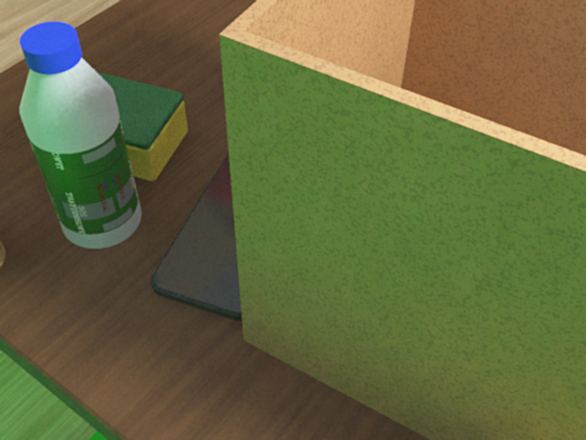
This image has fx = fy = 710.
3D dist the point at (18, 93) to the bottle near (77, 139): 0.212 m.
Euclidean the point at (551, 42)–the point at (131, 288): 0.296 m.
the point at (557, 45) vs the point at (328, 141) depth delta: 0.136 m.
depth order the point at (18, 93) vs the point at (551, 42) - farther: The point at (18, 93).
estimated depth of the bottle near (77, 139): 0.405 m.
